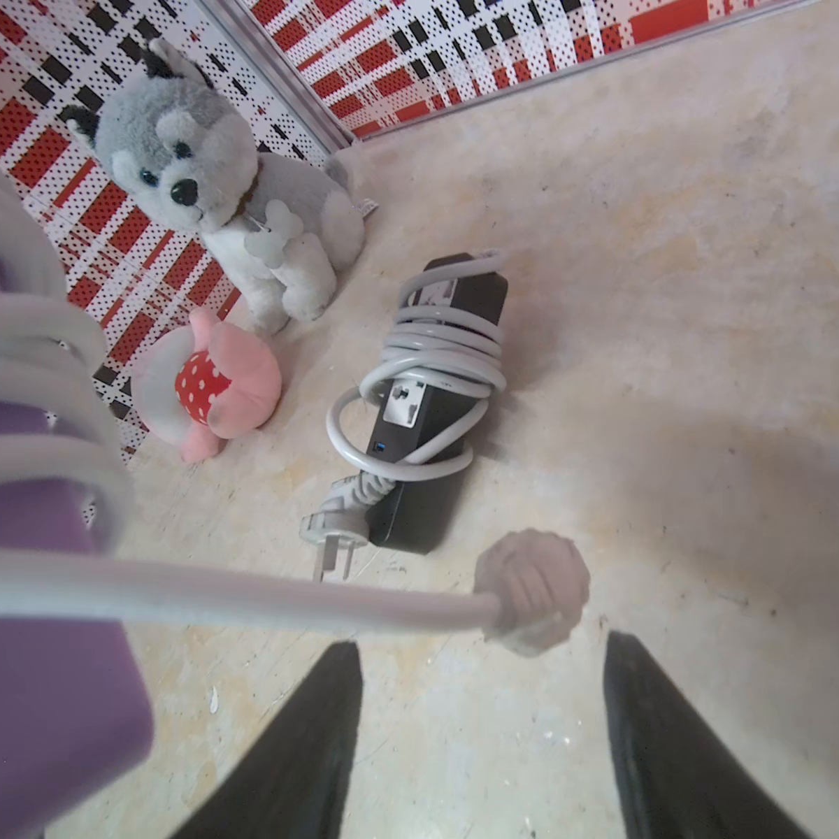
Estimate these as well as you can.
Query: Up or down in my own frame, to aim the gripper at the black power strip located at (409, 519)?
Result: Down.
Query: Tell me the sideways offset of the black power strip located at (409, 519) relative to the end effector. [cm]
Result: Left by 3.7 cm.
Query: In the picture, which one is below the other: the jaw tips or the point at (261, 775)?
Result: The point at (261, 775).
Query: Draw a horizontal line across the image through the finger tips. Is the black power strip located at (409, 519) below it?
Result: No.
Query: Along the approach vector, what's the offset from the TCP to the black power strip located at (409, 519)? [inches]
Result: 5.4 in.
